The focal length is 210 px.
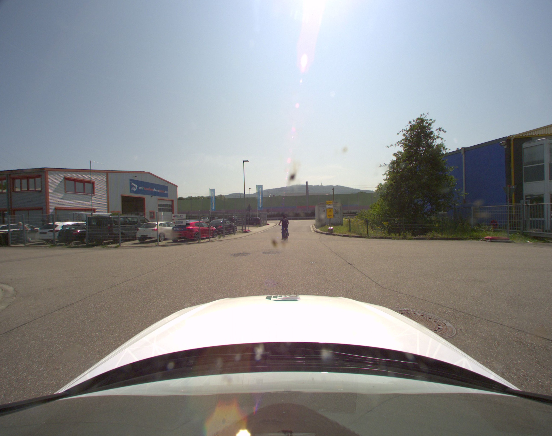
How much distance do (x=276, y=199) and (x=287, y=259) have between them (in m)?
54.9

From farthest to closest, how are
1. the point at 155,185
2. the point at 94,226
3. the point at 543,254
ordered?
the point at 155,185, the point at 94,226, the point at 543,254

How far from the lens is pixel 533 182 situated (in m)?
13.8

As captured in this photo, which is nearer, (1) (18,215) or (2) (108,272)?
(2) (108,272)

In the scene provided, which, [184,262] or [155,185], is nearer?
[184,262]

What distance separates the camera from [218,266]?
21.1 ft

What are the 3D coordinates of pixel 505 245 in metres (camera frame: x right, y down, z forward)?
(10.67, 1.32, 9.79)

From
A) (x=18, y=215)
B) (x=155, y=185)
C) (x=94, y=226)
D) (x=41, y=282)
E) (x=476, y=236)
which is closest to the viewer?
(x=41, y=282)

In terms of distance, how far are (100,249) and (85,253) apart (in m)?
1.85

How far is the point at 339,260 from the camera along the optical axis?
22.9 feet

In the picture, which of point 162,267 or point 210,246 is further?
point 210,246

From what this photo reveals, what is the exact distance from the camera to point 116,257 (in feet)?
29.0

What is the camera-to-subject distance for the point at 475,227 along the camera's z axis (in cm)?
1399

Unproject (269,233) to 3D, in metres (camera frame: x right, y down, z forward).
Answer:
(-0.96, 1.54, 19.54)

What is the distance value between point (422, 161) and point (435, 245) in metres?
9.57

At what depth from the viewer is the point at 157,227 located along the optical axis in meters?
14.7

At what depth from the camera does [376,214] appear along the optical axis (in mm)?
20748

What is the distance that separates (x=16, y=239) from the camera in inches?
587

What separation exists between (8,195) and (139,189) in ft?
40.4

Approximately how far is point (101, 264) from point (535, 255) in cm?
1547

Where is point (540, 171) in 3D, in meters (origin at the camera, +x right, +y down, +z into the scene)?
(17.00, -2.90, 13.48)

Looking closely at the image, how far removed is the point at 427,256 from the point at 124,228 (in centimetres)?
1845

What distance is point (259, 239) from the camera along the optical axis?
14.0m
